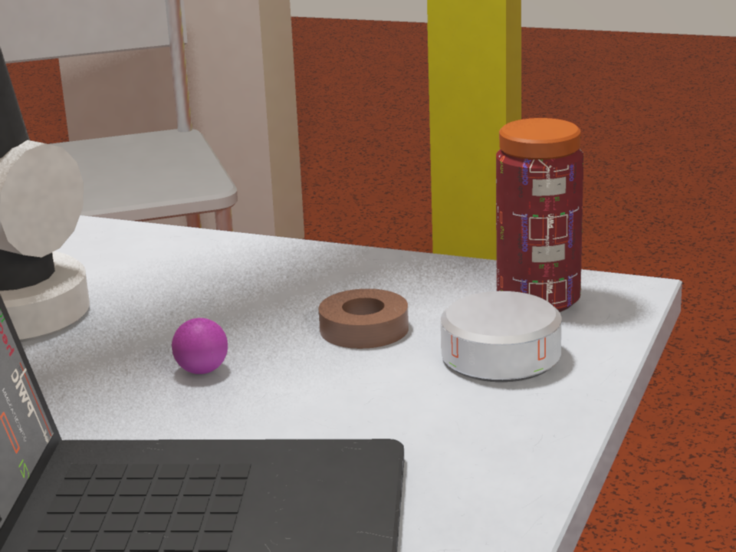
Along the camera's viewing axis, the can at (501, 336) is 94.0 cm out.
The camera is separated from the ball at (199, 346) by 96.0 cm.
From where the picture was taken, the jar at (540, 210) is about 101.4 cm away.
